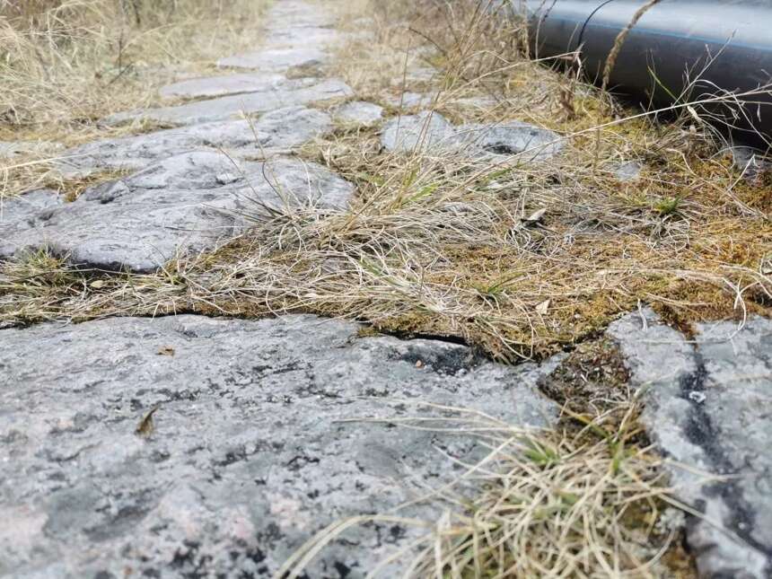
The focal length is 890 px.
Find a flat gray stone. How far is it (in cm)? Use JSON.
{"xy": [201, 136], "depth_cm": 220.9}
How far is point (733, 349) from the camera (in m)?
1.310
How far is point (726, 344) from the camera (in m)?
1.320
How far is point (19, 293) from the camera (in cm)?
156.8
